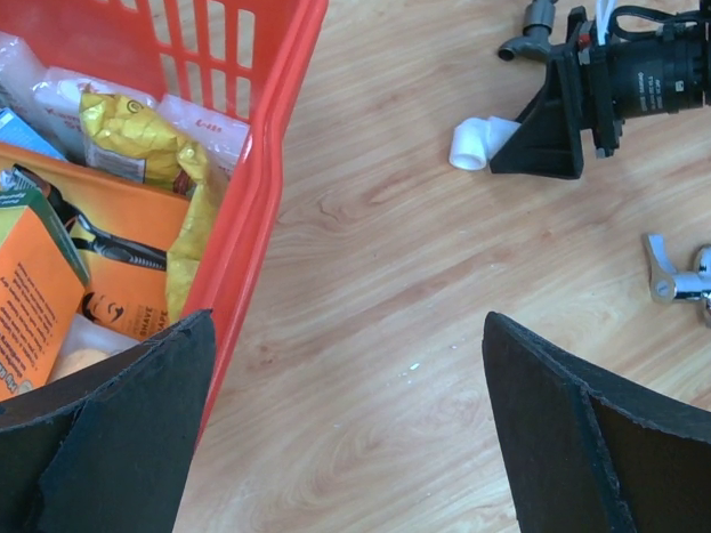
From the camera's view, to catch the white fitting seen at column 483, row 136 before it topples sideways into the silver faucet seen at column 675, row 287, put the support on its right or left side?
(a) right
(b) left
(a) right
To set a block down between the silver faucet and the white fitting in the image, which side of the silver faucet should it go on, left or right?
(a) left
(b) right
(a) left
Sweeping a ruler's edge bottom-to-top across the picture, which object does it meet first, the silver faucet or the white fitting?
(a) the white fitting
(b) the silver faucet
(b) the silver faucet
